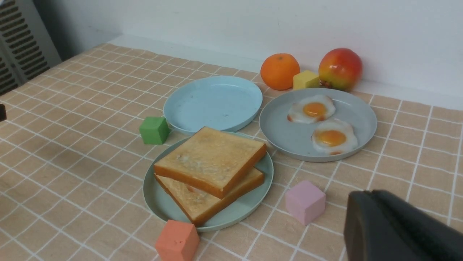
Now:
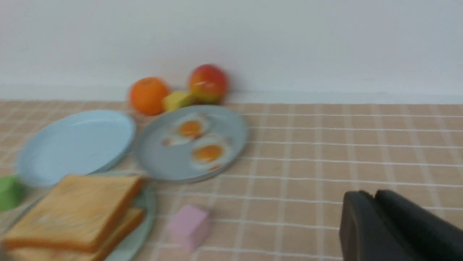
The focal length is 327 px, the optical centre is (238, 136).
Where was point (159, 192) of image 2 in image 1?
[277, 162]
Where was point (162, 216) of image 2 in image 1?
[278, 184]
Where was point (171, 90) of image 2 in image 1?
[300, 68]
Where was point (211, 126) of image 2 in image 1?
[336, 111]
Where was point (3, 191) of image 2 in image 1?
[153, 129]
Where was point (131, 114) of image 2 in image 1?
[259, 86]
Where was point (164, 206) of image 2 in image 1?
[282, 176]
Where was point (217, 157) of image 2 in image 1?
[339, 144]
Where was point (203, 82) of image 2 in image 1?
[336, 66]
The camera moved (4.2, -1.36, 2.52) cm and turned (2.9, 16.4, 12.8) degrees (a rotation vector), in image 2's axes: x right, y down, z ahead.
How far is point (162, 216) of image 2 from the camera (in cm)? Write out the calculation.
Match in image 1: (278, 184)
Lens distortion: small
With the camera's turn undone = (278, 184) rotated by (-2.9, -16.4, -12.8) degrees = (196, 201)
Parallax in x = 196 − 162 = 34 px
Pixels from centre = 196 − 238 = -42 px
Depth = (focal length × move right − pixels from centre × move ahead) ÷ parallax = (327 × 4.2 − (-42) × 2.52) ÷ 34 = (1373.4 − (-105.84)) ÷ 34 = 1479.24 ÷ 34 = 43.5 cm
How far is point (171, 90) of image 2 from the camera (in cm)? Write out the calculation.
Match in image 1: (300, 68)
Lens distortion: small
With the camera's turn undone = (300, 68) rotated by (-2.9, -16.4, -12.8) degrees = (192, 84)
Parallax in x = 192 − 171 = 21 px
Pixels from centre = 192 − 238 = -46 px
Depth = (focal length × move right − pixels from centre × move ahead) ÷ parallax = (327 × 4.2 − (-46) × 2.52) ÷ 21 = (1373.4 − (-115.92)) ÷ 21 = 1489.32 ÷ 21 = 70.9 cm
